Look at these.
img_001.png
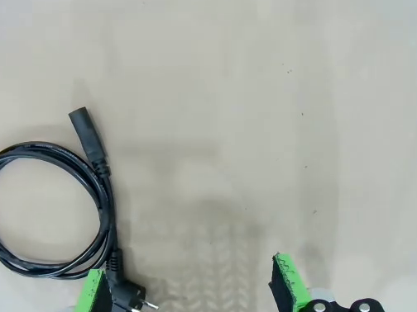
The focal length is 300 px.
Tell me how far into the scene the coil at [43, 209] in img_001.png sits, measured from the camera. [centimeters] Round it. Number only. 25
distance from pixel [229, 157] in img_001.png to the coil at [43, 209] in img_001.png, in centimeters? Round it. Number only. 18
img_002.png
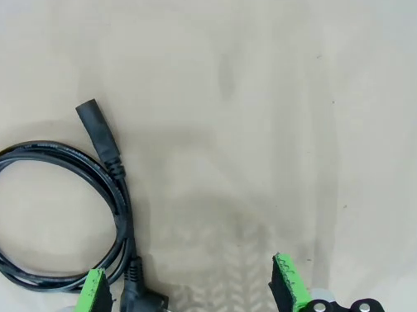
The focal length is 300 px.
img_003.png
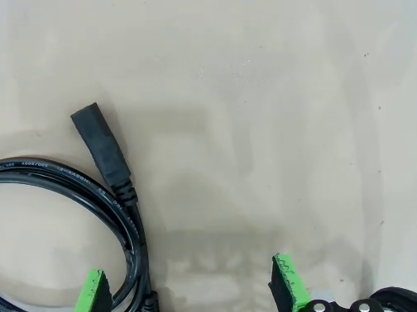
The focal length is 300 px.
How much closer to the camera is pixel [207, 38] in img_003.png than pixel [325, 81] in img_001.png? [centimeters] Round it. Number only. 8
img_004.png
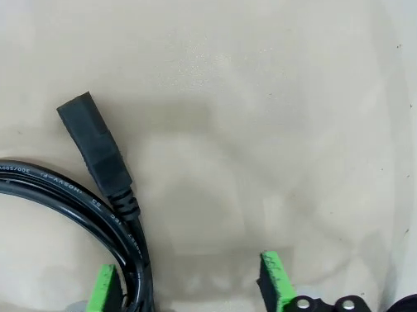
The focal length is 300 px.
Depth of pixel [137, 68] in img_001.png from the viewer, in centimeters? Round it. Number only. 24
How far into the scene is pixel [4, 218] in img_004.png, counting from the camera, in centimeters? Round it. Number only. 14
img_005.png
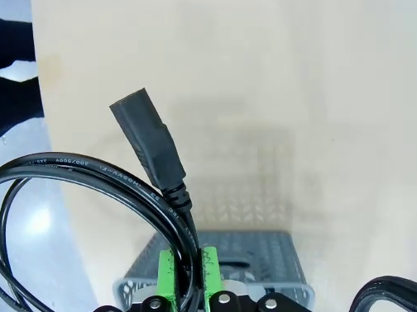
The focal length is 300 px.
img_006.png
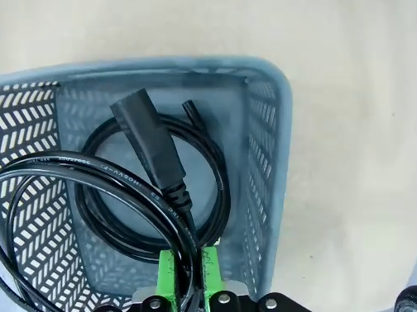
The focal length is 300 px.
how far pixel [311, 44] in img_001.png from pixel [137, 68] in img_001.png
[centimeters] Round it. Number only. 15
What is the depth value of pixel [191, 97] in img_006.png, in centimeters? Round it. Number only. 29
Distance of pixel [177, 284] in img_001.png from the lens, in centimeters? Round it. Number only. 26
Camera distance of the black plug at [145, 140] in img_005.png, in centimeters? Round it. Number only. 12
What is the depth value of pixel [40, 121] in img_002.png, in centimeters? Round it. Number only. 21
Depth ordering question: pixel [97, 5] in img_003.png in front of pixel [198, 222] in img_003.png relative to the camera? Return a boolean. True
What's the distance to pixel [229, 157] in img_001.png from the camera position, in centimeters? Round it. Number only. 25
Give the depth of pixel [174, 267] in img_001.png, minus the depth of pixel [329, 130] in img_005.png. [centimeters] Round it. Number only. -9
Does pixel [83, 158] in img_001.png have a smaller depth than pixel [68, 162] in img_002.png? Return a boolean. False
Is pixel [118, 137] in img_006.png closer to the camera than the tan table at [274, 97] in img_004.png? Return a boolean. False
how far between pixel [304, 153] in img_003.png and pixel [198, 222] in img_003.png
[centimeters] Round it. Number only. 8
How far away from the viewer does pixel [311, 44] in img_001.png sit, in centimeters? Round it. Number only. 24
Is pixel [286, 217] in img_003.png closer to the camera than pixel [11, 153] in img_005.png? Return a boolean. True
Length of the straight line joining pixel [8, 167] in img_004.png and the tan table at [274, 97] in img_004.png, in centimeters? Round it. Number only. 13
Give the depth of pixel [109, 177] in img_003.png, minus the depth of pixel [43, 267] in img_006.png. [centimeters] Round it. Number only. -10
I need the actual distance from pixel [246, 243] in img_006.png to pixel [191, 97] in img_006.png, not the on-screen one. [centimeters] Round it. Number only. 16
